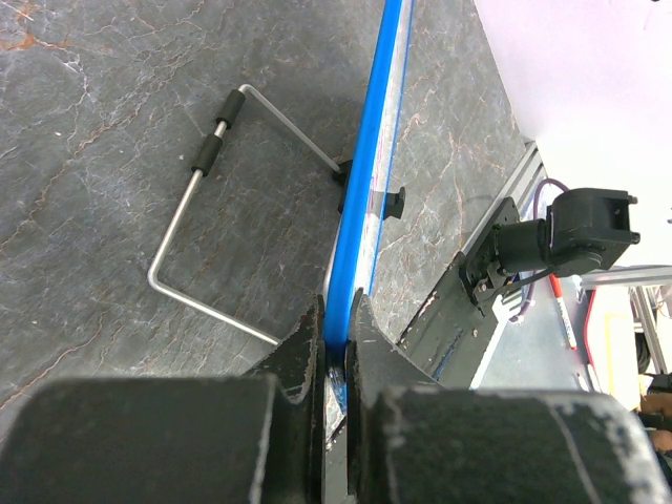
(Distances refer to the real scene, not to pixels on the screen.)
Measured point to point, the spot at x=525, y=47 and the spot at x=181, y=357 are 26.8 inches apart.
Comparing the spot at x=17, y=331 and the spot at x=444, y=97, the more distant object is the spot at x=444, y=97.
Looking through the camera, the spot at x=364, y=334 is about 4.2 inches away.
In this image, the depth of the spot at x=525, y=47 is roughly 25.4 inches.
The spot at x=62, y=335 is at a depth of 7.5 inches.
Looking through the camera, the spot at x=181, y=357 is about 9.1 inches away.
